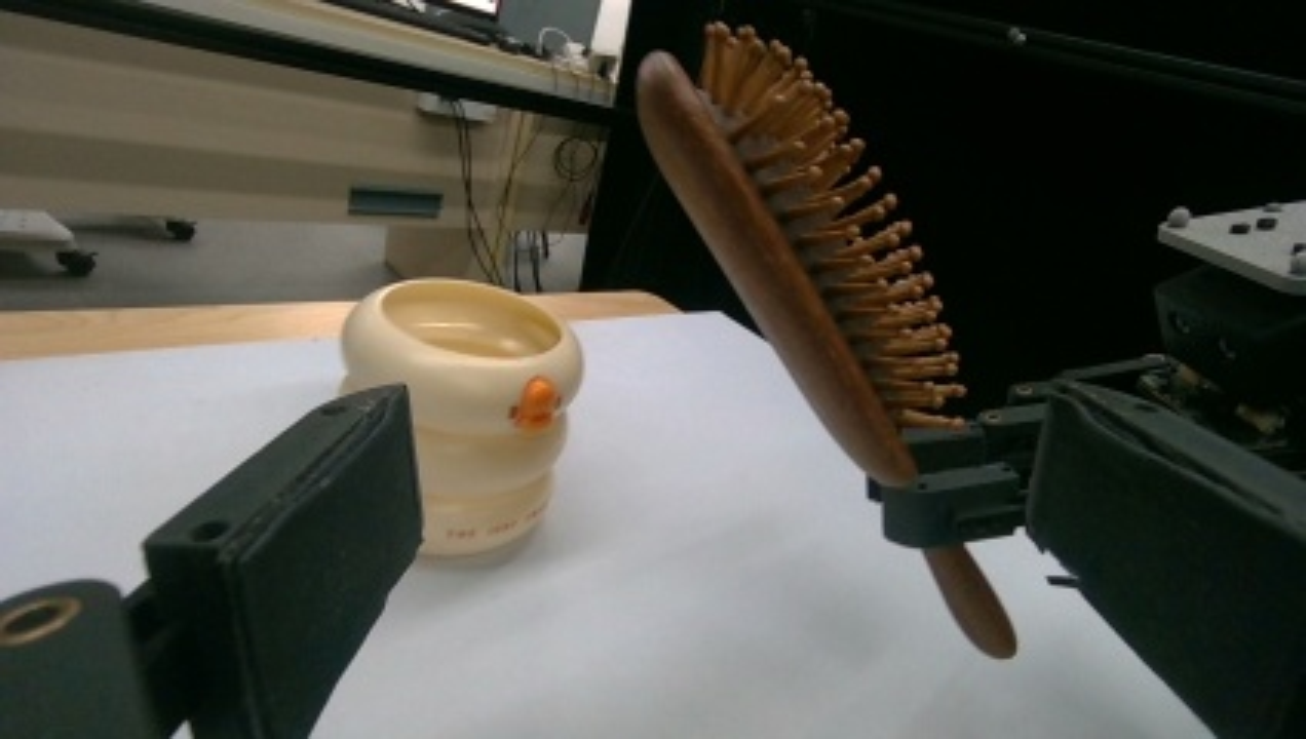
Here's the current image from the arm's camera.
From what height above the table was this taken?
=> The camera is at 21.7 centimetres.
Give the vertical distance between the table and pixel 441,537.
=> Its height is 1.7 centimetres.
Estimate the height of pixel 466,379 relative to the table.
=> It's 9.2 centimetres up.
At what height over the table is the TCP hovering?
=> The tips are 16.7 centimetres up.
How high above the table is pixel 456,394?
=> Its height is 8.6 centimetres.
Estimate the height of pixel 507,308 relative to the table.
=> Its height is 9.4 centimetres.
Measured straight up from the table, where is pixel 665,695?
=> It's 0.0 centimetres up.
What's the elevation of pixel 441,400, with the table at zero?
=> Its height is 8.3 centimetres.
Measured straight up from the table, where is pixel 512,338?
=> Its height is 8.3 centimetres.
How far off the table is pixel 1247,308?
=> It's 20.1 centimetres up.
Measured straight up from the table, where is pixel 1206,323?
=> It's 19.2 centimetres up.
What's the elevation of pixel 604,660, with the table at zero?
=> It's 0.0 centimetres up.
